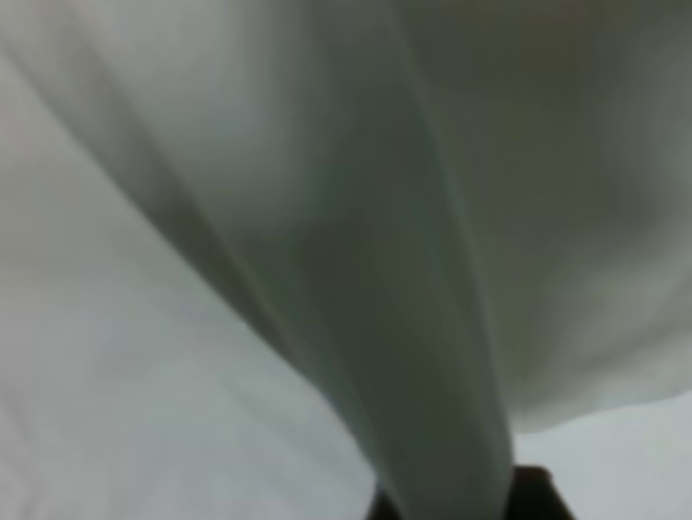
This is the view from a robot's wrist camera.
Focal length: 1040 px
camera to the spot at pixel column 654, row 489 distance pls Somewhere near 159 millimeters.
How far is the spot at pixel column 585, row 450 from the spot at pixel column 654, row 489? 12 millimeters
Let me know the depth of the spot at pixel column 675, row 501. 159 millimeters or so.
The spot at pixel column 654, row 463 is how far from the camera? Roughly 158 millimeters.
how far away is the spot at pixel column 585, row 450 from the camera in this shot Roughly 163 millimeters.
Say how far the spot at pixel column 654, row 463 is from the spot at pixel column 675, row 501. They're about 7 millimeters apart.
